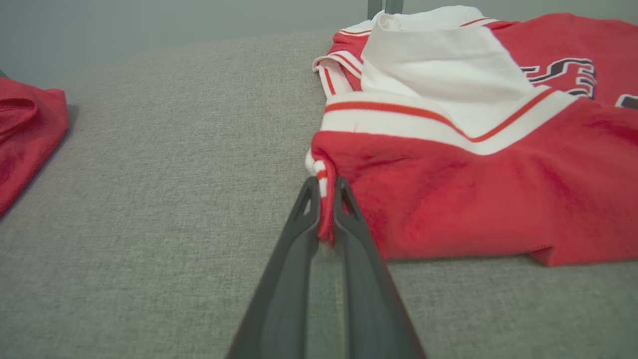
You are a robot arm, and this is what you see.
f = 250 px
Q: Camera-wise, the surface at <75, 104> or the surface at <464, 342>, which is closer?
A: The surface at <464, 342>.
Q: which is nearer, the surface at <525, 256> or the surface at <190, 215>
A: The surface at <525, 256>.
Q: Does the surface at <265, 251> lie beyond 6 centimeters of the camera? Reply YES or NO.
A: YES.
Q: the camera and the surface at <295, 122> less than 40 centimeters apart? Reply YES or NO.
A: YES.
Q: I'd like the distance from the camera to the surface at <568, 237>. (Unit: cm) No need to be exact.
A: ~10 centimeters.
